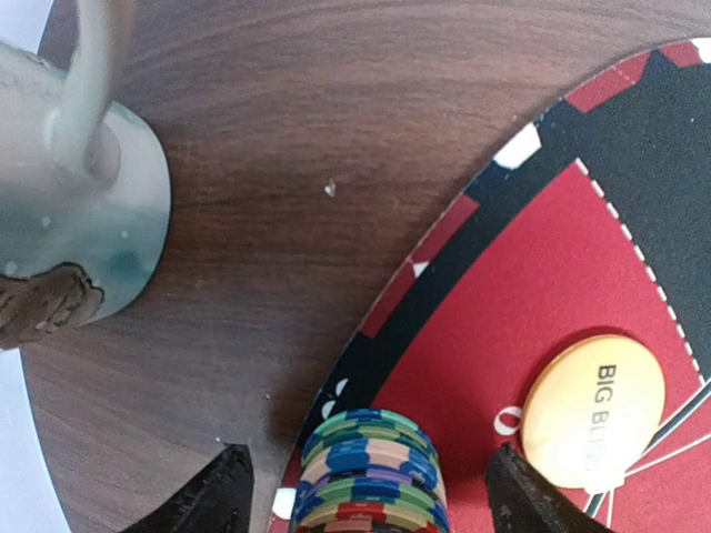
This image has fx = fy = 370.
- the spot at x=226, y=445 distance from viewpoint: 10.7 centimetres
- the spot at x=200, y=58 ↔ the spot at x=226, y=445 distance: 12.6 centimetres
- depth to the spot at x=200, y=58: 9.9 centimetres
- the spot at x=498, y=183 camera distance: 9.1 centimetres
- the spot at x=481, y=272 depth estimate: 9.3 centimetres
